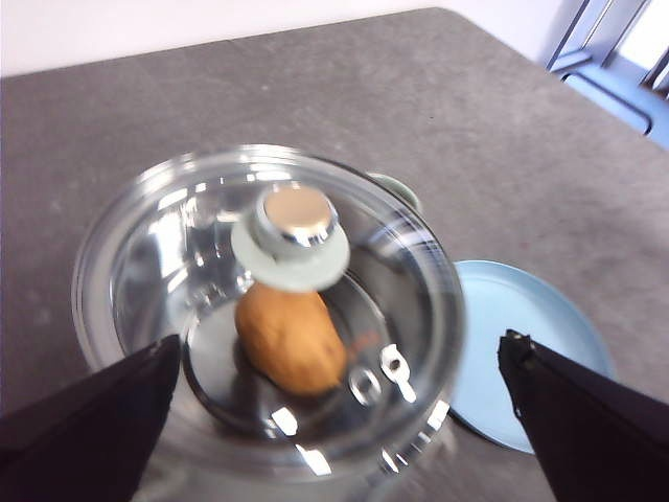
So is the orange-brown potato located at (x=291, y=336) further from the camera than 0.1 m, would you say? Yes or no?
yes

The spot at pixel (x=548, y=112) nearer to the lens than the knob located at (x=297, y=226)? Yes or no?
no

Range to the spot at pixel (x=416, y=159)? No need to be exact.
about 0.66 m

ok so the spot at pixel (x=55, y=314) and the spot at pixel (x=279, y=380), which one is further away from the camera in this shot
the spot at pixel (x=55, y=314)

Which one's further back, the spot at pixel (x=367, y=471) or the spot at pixel (x=520, y=225)?
the spot at pixel (x=520, y=225)

At what distance from the camera does the spot at pixel (x=623, y=278) appear? No need to be exact.
about 0.58 m

Calculate the distance from the orange-brown potato located at (x=291, y=336) to the knob located at (x=297, y=226). No need to be exact.
about 0.09 m

What is the true 3D distance from the spot at pixel (x=520, y=225) to the spot at pixel (x=279, y=380)? No need to be exact.
about 0.41 m

